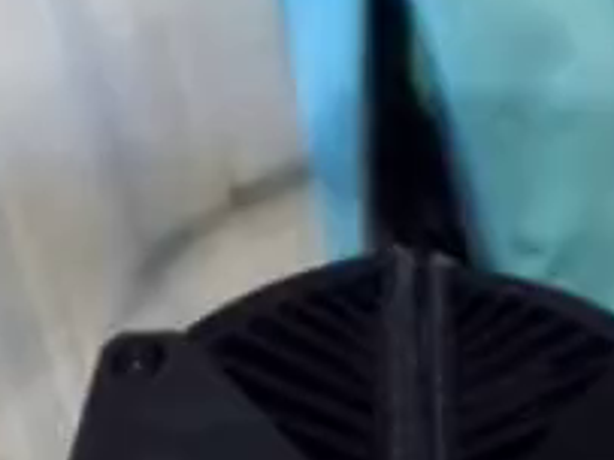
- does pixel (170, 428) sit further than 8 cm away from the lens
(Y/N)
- Y
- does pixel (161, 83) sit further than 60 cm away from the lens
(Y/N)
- N
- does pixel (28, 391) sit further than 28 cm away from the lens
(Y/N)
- Y
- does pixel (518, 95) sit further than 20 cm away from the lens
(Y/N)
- Y
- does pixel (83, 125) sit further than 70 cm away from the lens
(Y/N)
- N
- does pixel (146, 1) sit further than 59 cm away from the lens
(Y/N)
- N
